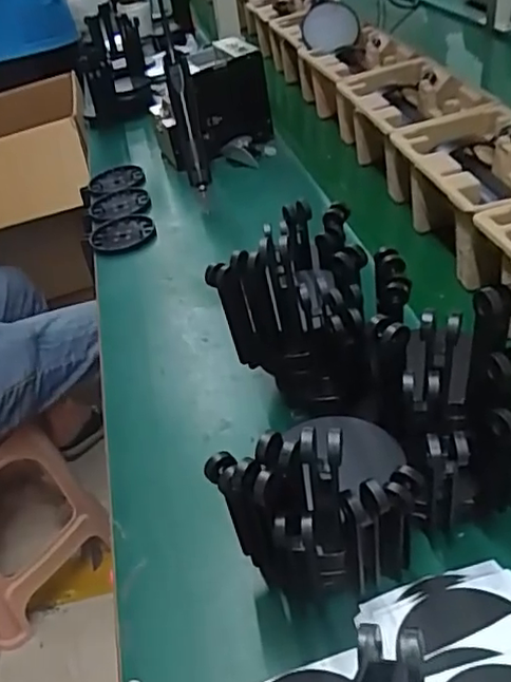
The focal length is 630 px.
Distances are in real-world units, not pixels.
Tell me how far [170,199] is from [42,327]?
0.319 meters

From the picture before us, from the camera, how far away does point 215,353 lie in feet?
2.315

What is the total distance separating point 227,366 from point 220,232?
0.965 feet

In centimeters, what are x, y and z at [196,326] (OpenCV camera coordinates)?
(-7.2, -1.6, 75.2)

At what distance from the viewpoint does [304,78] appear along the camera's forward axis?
1257 millimetres

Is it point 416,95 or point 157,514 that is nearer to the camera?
point 157,514

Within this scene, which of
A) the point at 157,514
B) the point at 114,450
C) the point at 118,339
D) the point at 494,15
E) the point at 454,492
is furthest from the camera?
the point at 494,15

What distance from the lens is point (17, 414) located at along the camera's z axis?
1029mm

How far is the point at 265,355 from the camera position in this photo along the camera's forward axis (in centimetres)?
58.1

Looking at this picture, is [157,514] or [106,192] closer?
[157,514]

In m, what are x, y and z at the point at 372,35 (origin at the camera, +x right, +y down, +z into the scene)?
(0.193, -0.521, 1.156)

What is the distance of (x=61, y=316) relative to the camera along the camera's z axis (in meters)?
1.145

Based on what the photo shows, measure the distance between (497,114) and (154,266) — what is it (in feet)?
1.532

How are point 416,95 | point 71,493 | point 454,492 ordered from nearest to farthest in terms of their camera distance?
point 454,492
point 416,95
point 71,493

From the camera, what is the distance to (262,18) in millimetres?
1512

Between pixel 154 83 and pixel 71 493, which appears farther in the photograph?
pixel 154 83

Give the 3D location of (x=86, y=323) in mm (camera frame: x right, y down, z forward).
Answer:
(-315, -31, 1145)

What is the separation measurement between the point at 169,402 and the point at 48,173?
803 millimetres

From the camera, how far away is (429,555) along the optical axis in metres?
0.483

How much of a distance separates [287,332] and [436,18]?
62.79 inches

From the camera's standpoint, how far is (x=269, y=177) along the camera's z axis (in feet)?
3.379

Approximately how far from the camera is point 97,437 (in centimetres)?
156.2

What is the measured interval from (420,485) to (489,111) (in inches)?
23.92
